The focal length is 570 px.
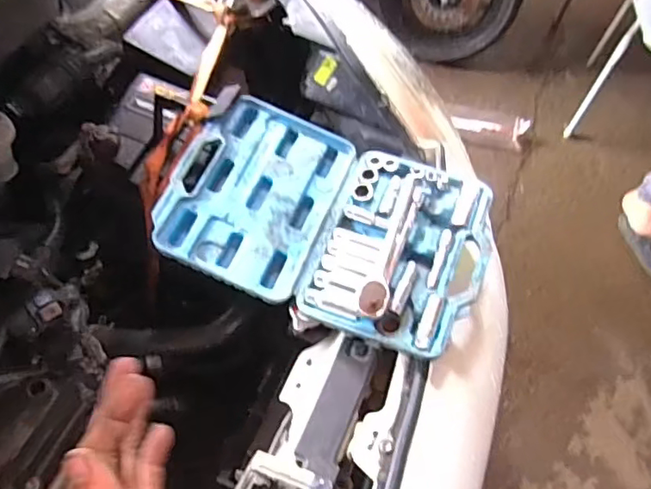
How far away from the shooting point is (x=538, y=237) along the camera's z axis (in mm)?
1675

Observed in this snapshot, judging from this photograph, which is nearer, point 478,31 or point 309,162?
point 309,162

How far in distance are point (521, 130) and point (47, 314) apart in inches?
64.65

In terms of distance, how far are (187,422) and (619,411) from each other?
112.4 cm

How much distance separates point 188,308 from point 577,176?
136.4cm

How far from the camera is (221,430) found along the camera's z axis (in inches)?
31.79

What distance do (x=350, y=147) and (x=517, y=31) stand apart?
181.1 centimetres

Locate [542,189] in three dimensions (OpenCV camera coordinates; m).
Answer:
(0.669, -0.168, 1.750)

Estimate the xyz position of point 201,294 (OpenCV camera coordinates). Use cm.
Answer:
(-21.2, 8.6, 96.9)

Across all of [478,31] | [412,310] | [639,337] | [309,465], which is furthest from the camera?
[478,31]

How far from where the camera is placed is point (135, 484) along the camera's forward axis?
33.4cm

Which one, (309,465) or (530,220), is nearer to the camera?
(309,465)

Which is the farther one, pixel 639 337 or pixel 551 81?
pixel 551 81

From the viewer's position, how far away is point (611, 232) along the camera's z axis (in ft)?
5.528

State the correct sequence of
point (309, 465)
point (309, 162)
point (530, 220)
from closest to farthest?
1. point (309, 465)
2. point (309, 162)
3. point (530, 220)

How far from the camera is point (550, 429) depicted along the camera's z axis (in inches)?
54.19

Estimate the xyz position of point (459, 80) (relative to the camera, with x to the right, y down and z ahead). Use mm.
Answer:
(486, -595, 2062)

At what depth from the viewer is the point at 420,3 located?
1895 mm

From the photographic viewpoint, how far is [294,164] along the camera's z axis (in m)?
0.734

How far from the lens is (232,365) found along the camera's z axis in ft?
2.750

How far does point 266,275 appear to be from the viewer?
67.7 centimetres

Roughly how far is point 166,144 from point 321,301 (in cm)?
32.2

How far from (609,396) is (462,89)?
3.802 ft
